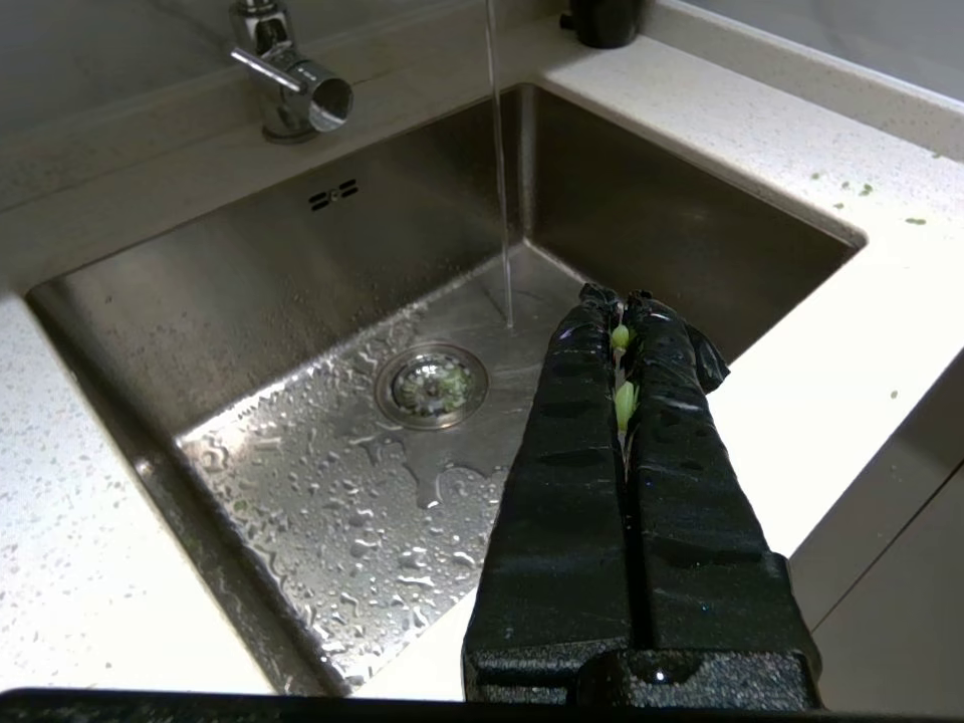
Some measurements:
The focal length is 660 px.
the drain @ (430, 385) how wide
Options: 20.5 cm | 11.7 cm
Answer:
11.7 cm
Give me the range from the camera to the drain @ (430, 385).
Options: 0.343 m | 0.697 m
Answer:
0.697 m
